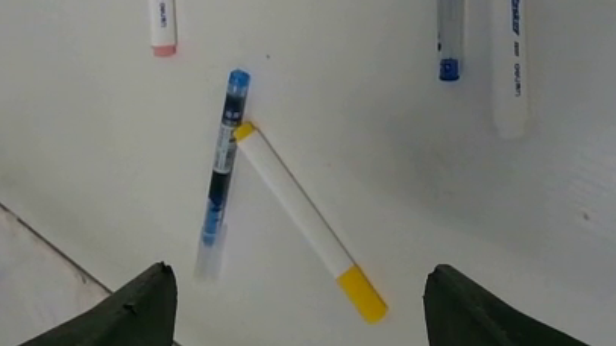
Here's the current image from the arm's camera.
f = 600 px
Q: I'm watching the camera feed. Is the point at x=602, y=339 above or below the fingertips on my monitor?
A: below
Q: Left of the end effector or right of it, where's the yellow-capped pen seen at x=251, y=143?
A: left
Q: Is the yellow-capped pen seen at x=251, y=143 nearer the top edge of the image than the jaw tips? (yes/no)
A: yes
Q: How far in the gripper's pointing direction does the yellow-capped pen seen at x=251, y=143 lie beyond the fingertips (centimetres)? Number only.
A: 14
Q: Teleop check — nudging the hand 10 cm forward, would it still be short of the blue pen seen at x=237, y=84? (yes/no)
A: yes
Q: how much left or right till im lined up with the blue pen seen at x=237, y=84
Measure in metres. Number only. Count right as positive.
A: -0.03
